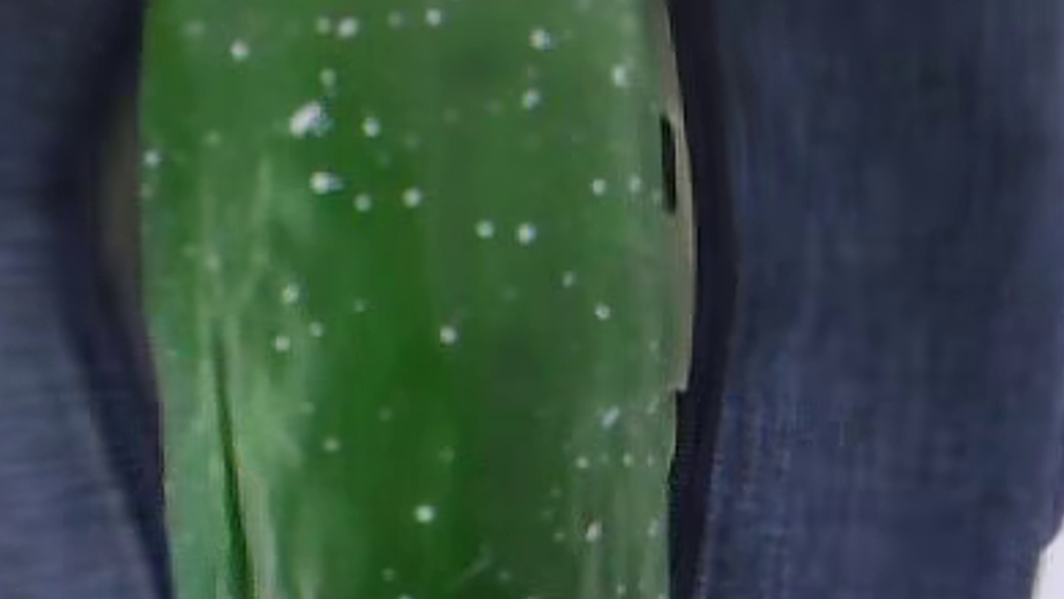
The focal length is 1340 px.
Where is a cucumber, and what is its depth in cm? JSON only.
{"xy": [419, 302], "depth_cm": 9.7}
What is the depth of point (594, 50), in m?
0.10
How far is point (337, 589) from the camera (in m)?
0.10
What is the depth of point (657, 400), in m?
0.11
